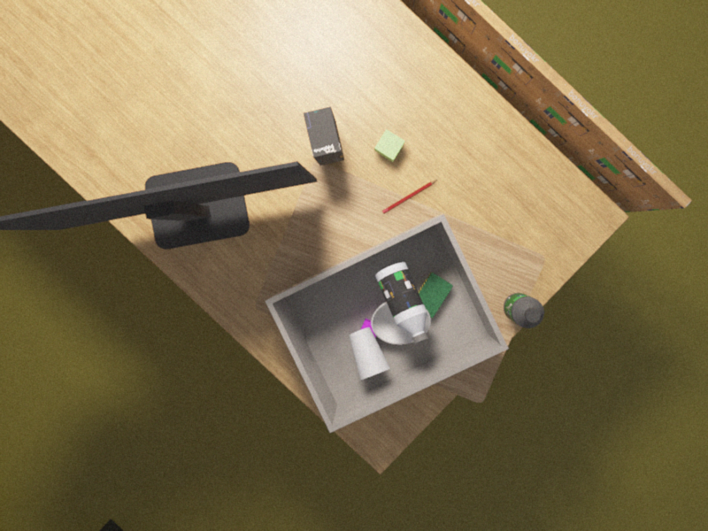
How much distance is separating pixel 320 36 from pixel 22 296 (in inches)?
62.44

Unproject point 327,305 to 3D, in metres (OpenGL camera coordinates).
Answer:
(-0.061, -0.092, -1.503)

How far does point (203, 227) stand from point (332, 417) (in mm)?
512

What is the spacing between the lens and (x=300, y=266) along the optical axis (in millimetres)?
1503

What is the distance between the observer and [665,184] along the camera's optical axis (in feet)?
4.16

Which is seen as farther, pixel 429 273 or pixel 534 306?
pixel 429 273

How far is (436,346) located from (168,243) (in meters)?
0.65

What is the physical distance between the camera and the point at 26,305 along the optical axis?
7.874 ft

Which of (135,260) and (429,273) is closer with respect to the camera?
(429,273)

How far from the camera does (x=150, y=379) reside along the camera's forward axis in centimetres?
240.0

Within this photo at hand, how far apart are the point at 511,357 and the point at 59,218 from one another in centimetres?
164.8

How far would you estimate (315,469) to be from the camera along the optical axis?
239.8 centimetres

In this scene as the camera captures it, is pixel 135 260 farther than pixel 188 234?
Yes

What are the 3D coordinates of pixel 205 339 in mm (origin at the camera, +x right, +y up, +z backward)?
(-535, -267, -2385)

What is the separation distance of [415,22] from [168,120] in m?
0.60

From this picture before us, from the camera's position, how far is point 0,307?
2.40m

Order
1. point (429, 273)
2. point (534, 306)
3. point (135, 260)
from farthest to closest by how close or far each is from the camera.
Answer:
point (135, 260) > point (429, 273) > point (534, 306)

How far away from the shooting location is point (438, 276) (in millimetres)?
1465

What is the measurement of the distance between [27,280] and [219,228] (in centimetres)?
126.5

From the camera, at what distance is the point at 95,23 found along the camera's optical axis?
1490mm

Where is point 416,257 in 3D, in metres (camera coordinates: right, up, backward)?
(0.141, 0.019, -1.491)

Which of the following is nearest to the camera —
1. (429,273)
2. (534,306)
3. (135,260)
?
(534,306)

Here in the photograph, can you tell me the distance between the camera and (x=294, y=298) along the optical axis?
59.23 inches
